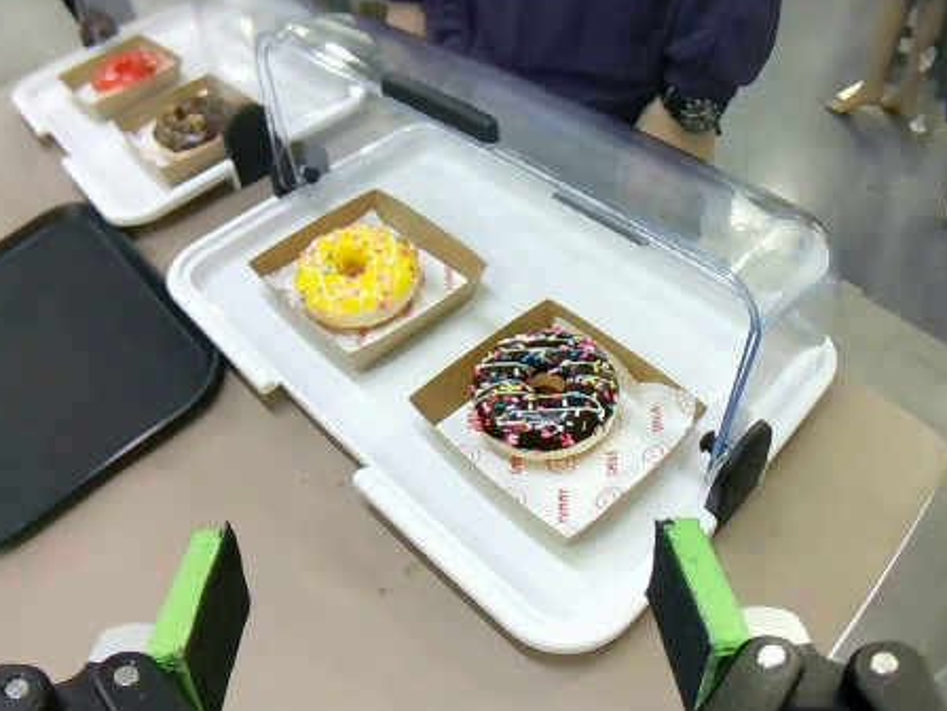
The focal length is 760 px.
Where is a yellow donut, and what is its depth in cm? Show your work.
Pixel: (356, 278)
Edge pixels: (294, 277), (421, 277)
Size in pixels = 421 - 294 = 127 px
Actual size ≈ 9.7 cm
Distance = focal length × actual size / size in pixels = 760 × 9.7 / 127 = 58.0 cm
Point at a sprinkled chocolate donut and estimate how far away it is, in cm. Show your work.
Pixel: (544, 390)
Edge pixels: (472, 393), (618, 393)
Size in pixels = 618 - 472 = 146 px
Actual size ≈ 9.1 cm
Distance = focal length × actual size / size in pixels = 760 × 9.1 / 146 = 47.4 cm
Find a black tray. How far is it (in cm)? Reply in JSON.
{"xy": [51, 356], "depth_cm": 56.1}
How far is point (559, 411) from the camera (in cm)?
46.0
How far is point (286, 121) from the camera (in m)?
0.63
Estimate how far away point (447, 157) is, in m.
0.72
